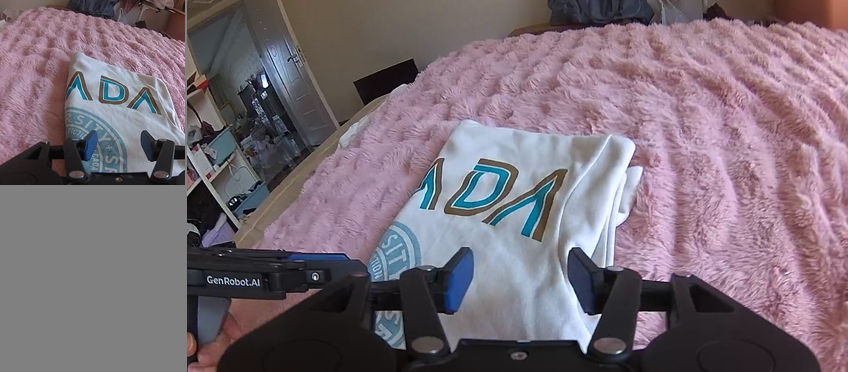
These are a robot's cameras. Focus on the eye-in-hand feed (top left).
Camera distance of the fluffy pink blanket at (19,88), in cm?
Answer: Approximately 29.4 centimeters.
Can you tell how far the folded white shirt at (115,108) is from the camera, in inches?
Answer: Approximately 11.2 inches.
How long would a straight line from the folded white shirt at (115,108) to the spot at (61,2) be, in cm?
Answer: Approximately 161.7 centimeters.
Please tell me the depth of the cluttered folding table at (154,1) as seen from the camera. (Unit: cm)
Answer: Approximately 111.1 centimeters.
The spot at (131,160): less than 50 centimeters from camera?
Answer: Yes.
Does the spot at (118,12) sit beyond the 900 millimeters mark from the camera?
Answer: Yes.
